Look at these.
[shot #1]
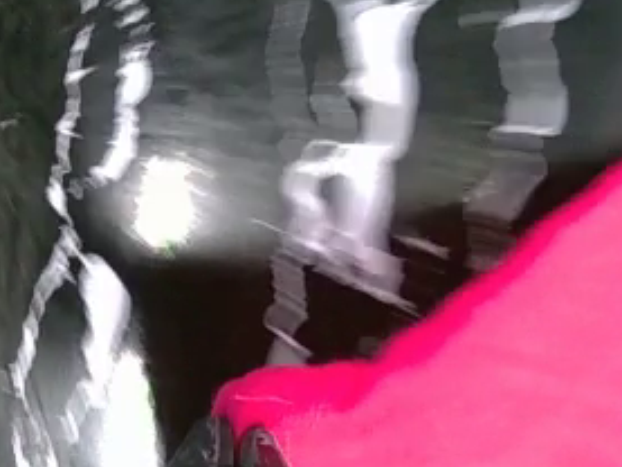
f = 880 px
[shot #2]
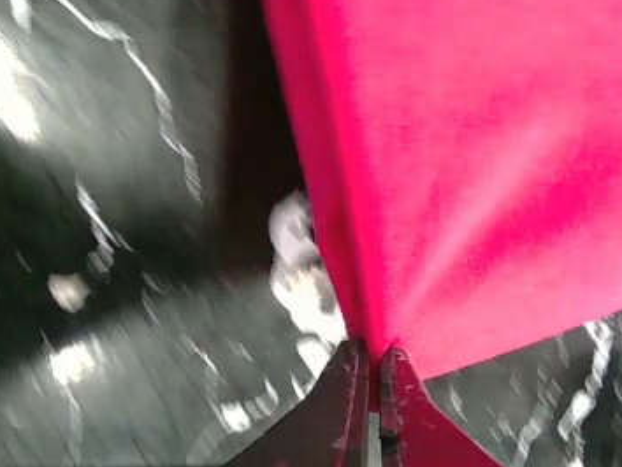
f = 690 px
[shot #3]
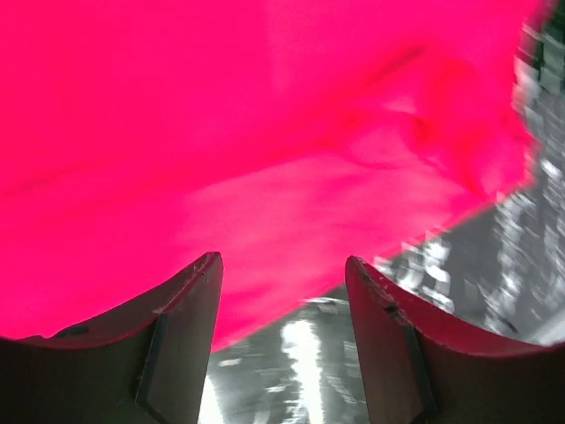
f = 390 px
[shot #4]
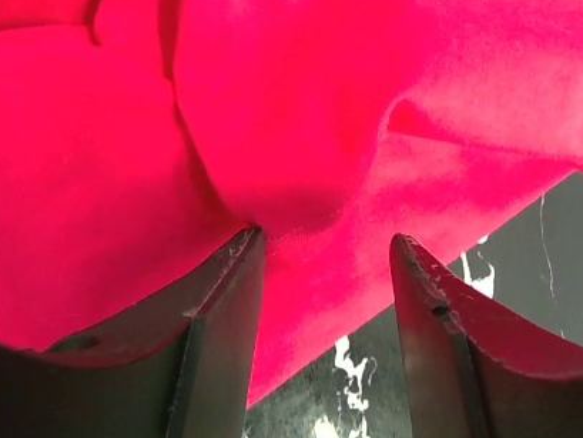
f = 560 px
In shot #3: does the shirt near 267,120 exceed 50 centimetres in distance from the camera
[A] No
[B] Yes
[A] No
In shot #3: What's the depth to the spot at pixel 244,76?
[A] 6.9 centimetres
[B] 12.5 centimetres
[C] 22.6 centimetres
[C] 22.6 centimetres
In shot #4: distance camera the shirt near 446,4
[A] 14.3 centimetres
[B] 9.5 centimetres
[A] 14.3 centimetres
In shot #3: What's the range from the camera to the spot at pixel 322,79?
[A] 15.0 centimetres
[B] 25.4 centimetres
[B] 25.4 centimetres
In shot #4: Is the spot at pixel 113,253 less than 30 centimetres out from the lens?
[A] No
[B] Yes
[B] Yes
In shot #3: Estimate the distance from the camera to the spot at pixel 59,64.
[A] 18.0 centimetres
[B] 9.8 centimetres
[A] 18.0 centimetres
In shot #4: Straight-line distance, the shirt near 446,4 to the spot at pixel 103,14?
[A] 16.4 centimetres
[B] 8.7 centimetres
[B] 8.7 centimetres
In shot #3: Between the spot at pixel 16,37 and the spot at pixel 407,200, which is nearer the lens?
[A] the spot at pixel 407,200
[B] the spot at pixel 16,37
[B] the spot at pixel 16,37
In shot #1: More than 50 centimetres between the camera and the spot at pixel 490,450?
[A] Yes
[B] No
[B] No
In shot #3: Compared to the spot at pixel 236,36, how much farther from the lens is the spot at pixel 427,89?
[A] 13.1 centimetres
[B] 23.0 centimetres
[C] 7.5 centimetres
[C] 7.5 centimetres
